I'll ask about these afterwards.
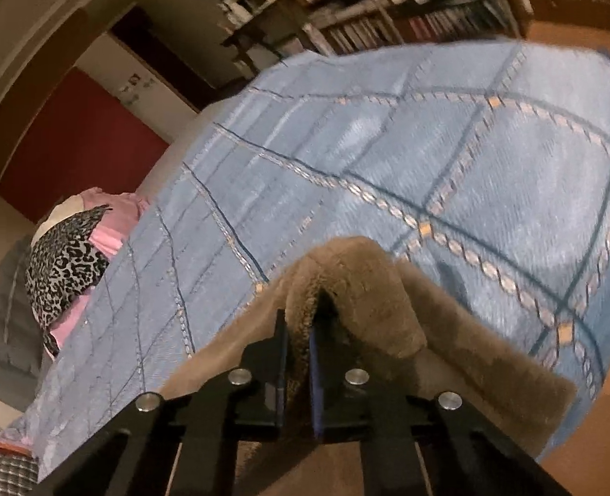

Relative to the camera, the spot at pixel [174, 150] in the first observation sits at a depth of 229.1 cm.
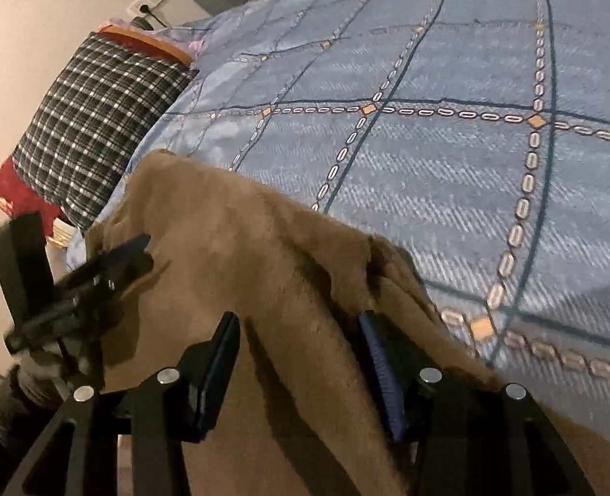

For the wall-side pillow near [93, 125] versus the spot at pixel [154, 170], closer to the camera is the spot at pixel [154, 170].
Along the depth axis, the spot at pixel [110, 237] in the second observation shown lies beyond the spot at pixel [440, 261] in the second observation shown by 18.2 cm.
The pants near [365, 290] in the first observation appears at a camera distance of 11.1 cm.
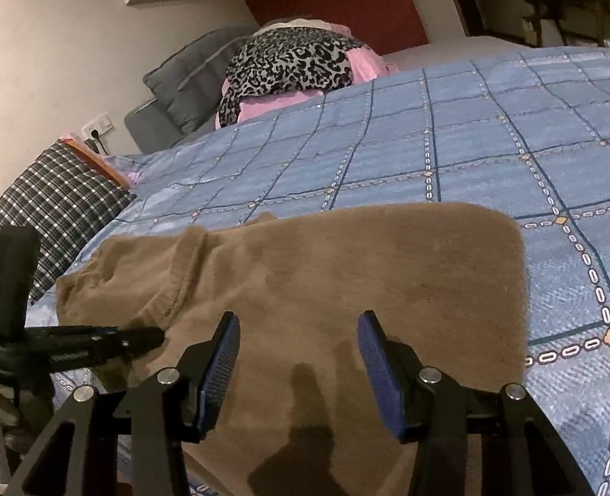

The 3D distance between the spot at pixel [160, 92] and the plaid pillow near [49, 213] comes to 98.5 cm.
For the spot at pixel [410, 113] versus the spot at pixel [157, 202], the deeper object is the spot at pixel [157, 202].
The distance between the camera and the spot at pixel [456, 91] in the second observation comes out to 17.7 cm.
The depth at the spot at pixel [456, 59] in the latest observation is 138.0 cm.
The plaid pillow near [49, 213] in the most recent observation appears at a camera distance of 59.4 cm.
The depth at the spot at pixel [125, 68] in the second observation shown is 53.2 cm.
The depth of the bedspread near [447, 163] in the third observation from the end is 20.4 cm.
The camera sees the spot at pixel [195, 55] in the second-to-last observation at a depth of 70.1 cm.
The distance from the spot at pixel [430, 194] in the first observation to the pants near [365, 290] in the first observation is 12.8 cm.
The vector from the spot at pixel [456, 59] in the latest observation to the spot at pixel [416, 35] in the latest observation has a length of 178.7 cm.
